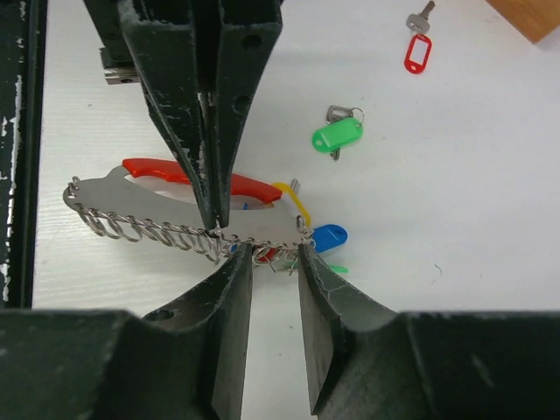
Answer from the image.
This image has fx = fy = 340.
between the green tag located at (345, 131) and the red-tagged key located at (421, 44), the one farther from the fingertips is the red-tagged key.
For the blue tag located at (329, 236) to get to the red-tagged key located at (421, 44), it must be dragged across the image to the right.
In image terms, the vertical direction the blue tag located at (329, 236) must move to reach the green tag located at (345, 131) is up.
